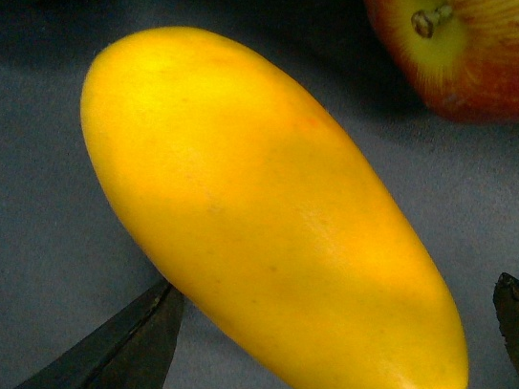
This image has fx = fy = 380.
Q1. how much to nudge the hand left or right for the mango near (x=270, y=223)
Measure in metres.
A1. Left 0.013 m.

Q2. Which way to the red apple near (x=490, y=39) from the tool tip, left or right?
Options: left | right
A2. right

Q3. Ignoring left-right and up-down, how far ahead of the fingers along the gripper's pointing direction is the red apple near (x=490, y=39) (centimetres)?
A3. 0.7 cm.

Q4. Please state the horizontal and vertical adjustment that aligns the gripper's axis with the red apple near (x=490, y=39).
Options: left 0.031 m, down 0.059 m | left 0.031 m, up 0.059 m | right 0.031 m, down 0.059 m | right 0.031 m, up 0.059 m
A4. right 0.031 m, up 0.059 m

